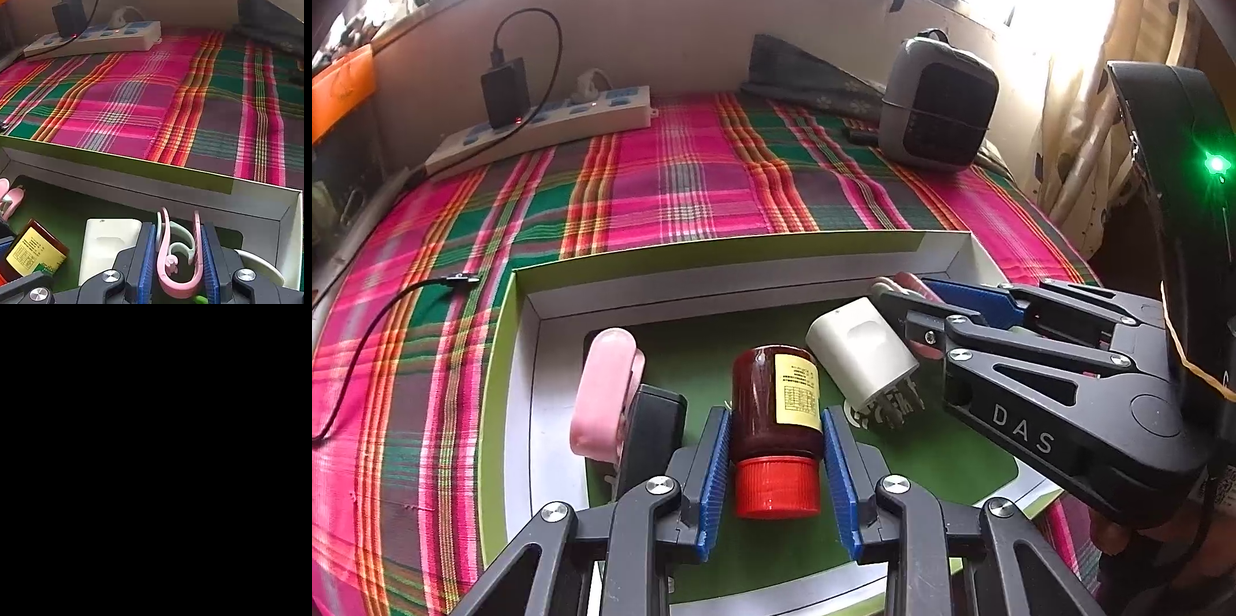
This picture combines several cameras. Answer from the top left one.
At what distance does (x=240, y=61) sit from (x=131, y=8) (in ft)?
0.74

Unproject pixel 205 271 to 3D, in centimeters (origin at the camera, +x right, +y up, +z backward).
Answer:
(2.2, -4.9, -8.8)

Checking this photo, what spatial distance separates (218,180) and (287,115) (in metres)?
0.13

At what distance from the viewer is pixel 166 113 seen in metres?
0.22

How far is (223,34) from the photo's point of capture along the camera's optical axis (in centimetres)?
35.3

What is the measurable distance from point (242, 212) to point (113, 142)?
12.1 cm

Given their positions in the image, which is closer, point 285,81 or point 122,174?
point 122,174

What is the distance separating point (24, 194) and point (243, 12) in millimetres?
390

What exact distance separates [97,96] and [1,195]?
0.15 meters

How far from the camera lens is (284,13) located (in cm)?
26.5

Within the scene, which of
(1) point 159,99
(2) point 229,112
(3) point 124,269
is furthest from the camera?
(1) point 159,99

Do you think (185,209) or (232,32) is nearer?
(185,209)

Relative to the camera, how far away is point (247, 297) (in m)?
0.07

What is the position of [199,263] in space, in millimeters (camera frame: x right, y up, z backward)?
(21, -52, -101)

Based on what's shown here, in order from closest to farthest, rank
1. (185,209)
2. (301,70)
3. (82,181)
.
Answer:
1. (185,209)
2. (82,181)
3. (301,70)

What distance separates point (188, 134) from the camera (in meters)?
0.20

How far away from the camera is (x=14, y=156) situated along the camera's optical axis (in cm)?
19.2

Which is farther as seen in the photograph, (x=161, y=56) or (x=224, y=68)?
(x=161, y=56)

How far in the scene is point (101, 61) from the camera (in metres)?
0.32

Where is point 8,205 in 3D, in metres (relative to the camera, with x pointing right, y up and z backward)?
(-0.111, -0.038, -0.157)

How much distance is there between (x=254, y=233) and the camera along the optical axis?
127 mm

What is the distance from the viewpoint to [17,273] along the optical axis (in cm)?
10.0

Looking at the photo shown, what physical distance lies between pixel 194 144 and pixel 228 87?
3.71 inches
